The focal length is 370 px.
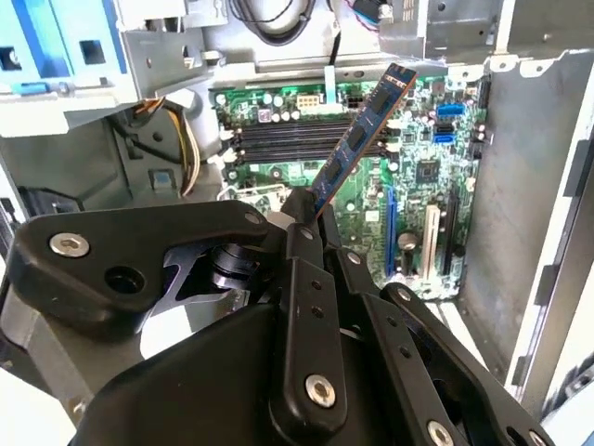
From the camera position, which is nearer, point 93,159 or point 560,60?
point 560,60

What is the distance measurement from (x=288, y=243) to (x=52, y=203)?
19.1 cm

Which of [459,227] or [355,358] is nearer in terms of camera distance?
[355,358]

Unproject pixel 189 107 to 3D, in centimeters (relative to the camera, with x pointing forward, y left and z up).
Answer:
(34.7, 10.1, 10.9)

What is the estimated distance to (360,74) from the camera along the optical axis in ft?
1.08

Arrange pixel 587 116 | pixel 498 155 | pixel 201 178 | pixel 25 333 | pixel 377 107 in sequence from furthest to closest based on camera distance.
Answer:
1. pixel 201 178
2. pixel 498 155
3. pixel 587 116
4. pixel 377 107
5. pixel 25 333

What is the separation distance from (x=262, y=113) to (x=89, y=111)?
0.15 meters

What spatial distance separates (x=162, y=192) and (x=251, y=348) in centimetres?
33.4

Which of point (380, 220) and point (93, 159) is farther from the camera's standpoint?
point (380, 220)

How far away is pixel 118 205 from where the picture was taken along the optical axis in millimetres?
357

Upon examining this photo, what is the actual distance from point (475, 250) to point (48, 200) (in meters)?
0.37

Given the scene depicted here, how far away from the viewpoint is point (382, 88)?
0.14 m

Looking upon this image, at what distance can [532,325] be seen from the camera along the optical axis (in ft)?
0.80

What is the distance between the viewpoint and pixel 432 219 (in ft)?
1.19

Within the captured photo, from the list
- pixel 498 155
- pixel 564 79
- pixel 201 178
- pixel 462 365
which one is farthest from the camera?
pixel 201 178

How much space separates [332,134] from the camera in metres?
0.34

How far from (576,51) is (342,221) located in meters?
0.24

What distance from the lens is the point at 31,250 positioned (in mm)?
64

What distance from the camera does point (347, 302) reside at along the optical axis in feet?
0.34

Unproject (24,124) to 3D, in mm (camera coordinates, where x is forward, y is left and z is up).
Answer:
(203, 152, 55)

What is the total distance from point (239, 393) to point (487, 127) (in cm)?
34.4

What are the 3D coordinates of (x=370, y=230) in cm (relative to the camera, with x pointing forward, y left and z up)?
(38.7, -7.8, -0.9)

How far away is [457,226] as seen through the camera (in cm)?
37.9
